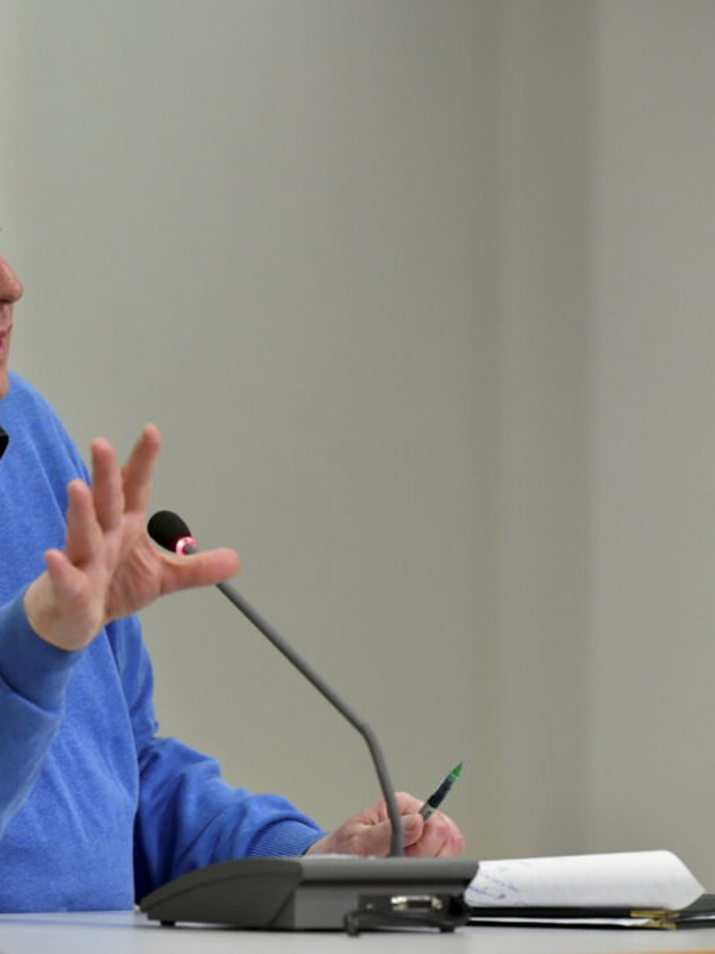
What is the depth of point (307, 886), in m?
5.351
